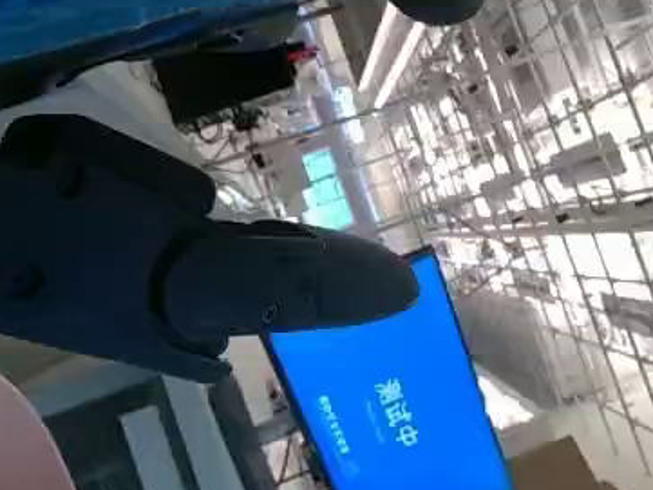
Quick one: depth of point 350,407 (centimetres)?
Estimated at 132.2cm.
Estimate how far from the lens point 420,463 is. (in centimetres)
That's 133.2cm.
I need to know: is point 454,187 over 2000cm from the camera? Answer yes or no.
No
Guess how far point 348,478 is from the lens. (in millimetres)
1326mm from the camera.
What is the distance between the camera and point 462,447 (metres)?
The camera is 1.335m from point 462,447.
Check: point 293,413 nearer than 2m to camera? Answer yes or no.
Yes
